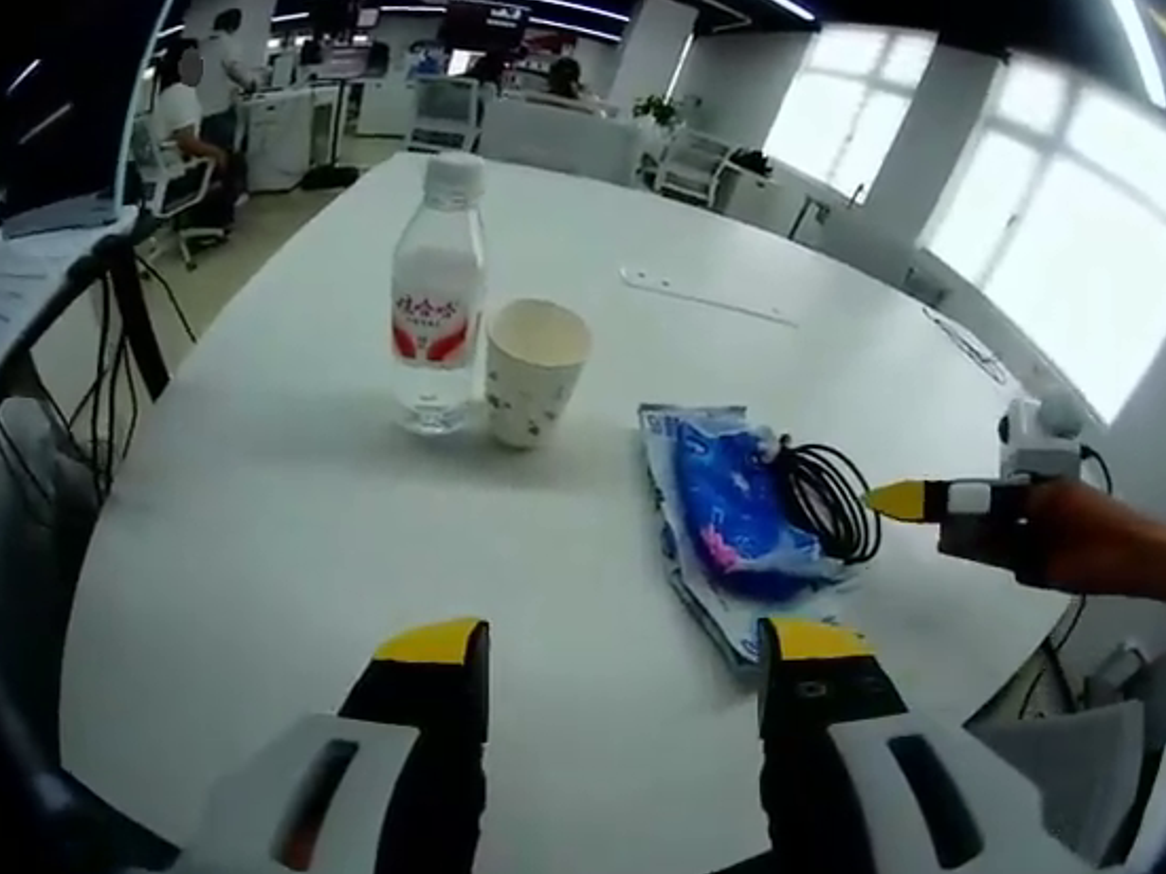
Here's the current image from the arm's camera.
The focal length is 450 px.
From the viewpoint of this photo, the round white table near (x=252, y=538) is 7 inches away.
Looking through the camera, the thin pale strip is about 24 inches away.
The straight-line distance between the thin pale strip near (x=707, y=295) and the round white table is 23 inches.
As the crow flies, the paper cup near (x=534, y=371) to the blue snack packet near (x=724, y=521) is 6 inches.
